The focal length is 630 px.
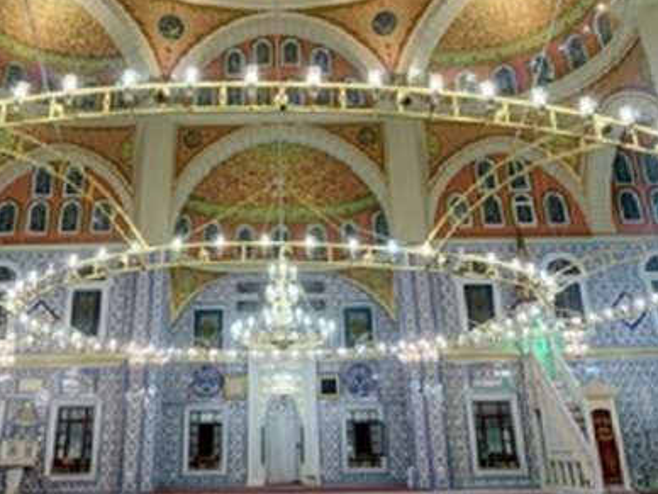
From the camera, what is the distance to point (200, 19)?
1435cm

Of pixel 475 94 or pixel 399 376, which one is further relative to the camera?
pixel 399 376

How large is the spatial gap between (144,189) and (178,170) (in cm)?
96

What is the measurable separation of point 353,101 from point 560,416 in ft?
24.8

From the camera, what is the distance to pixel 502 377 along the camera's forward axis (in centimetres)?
1411

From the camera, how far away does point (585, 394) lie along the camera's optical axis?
11.5 meters

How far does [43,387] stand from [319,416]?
6.26 m

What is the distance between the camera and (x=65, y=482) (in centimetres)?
1323

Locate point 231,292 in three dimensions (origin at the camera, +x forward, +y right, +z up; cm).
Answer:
(1661, -256, -114)

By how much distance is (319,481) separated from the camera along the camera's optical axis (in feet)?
49.7

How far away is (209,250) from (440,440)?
706 centimetres

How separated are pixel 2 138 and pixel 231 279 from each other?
651 centimetres

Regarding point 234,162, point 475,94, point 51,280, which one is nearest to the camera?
point 475,94

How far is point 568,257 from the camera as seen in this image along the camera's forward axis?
1465cm

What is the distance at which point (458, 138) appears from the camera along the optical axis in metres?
14.7

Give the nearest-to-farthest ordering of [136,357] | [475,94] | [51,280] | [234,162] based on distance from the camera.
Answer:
1. [475,94]
2. [51,280]
3. [136,357]
4. [234,162]

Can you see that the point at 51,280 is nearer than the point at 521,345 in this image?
Yes

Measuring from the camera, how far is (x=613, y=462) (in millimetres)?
10971

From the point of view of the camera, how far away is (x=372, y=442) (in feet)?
50.9

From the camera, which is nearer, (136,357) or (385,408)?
(136,357)

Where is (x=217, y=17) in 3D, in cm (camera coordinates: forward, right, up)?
(1441, -263, 541)

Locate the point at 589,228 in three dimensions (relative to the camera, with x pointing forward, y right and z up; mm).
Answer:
(14736, 5954, 478)

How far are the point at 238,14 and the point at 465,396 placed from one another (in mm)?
9983
